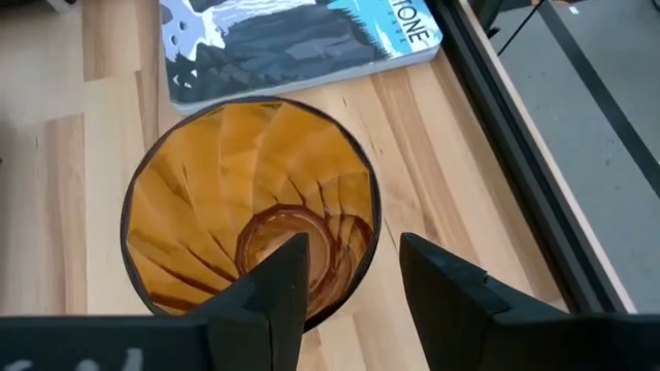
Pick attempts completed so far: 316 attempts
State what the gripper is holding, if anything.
Nothing; the gripper is empty.
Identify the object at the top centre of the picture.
It is a book with an illustrated blue, white and dark grey cover.
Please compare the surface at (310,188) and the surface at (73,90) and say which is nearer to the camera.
The surface at (310,188) is closest.
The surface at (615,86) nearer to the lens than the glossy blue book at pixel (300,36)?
nope
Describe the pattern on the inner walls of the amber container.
The inner walls have swirling, slanted ridges that spiral around toward the round base.
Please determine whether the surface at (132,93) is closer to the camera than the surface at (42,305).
nope
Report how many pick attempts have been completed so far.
So far, 316 pick attempts have been completed.
